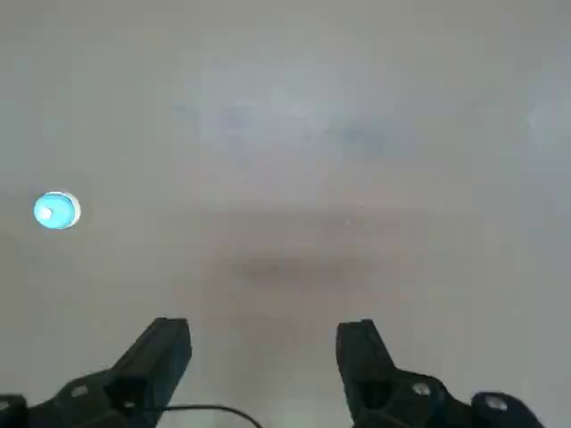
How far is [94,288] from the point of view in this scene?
0.610m

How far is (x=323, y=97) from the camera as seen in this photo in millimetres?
558

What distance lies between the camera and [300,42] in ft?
1.776

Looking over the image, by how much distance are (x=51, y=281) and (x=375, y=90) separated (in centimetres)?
64.6

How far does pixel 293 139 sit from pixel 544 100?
0.423 meters

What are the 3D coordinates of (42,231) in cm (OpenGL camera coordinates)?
(-42.3, -2.3, -58.8)

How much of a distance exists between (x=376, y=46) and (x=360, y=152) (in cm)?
16.8

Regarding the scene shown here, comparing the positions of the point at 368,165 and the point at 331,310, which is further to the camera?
the point at 331,310

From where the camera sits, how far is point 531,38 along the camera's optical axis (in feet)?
1.803

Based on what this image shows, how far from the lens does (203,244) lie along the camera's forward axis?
59.9 cm

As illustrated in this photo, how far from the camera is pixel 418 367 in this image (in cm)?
66.1

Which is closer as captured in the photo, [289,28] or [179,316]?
[289,28]

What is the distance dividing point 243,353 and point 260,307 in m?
0.099

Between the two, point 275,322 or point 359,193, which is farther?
point 275,322

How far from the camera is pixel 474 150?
58.1cm

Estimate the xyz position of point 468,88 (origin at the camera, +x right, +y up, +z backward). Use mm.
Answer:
(296, 212, -561)

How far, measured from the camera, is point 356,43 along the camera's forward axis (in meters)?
0.544

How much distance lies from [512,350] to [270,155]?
59.1 cm

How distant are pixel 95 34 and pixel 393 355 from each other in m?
0.754

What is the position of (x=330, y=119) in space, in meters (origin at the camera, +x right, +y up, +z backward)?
(0.069, 0.160, -0.565)

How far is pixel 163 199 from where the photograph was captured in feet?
1.911
